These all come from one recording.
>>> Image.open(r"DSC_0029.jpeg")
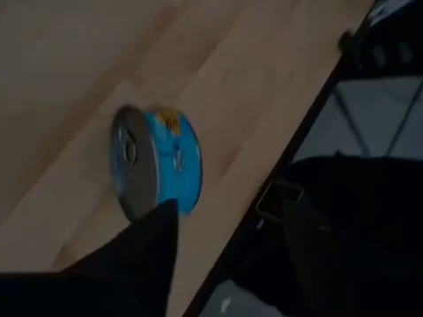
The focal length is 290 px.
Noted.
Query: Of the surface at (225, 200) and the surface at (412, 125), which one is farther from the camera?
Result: the surface at (412, 125)
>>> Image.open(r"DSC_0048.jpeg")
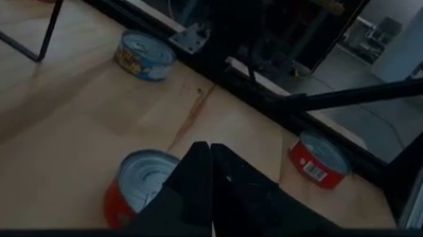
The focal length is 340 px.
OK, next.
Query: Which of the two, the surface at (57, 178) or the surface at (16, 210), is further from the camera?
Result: the surface at (57, 178)
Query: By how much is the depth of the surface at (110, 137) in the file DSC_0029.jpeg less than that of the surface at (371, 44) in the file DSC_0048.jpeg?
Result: 4.432 m
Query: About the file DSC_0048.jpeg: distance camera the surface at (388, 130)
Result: 4.272 m
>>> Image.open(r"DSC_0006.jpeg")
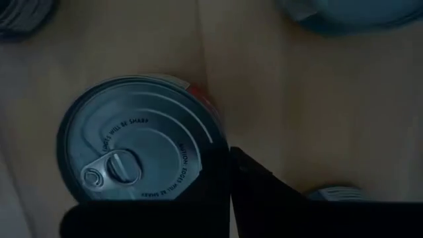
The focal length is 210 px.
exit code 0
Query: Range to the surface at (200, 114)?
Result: 0.099 m
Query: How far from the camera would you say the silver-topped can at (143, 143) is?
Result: 0.102 m
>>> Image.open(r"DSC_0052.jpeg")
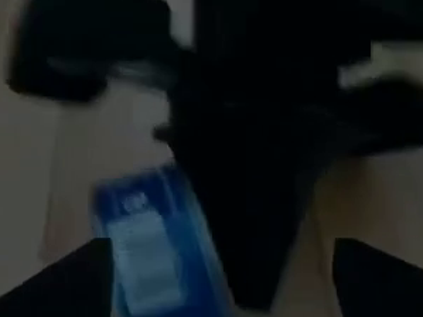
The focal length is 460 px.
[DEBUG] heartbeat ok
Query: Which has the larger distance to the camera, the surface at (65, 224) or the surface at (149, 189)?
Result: the surface at (65, 224)
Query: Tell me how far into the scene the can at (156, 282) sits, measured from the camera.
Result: 0.138 m
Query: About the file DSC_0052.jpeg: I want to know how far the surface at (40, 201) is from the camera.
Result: 0.234 m
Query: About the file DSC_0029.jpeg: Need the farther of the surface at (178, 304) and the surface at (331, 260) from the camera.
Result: the surface at (178, 304)
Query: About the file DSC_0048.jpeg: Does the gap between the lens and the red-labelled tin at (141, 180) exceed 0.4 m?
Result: no
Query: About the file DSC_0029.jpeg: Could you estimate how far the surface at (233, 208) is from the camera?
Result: 0.314 m
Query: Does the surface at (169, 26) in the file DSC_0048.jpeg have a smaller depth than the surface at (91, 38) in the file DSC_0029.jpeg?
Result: no
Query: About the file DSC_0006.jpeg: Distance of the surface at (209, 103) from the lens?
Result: 0.115 m
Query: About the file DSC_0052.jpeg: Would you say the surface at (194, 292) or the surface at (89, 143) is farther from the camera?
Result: the surface at (89, 143)
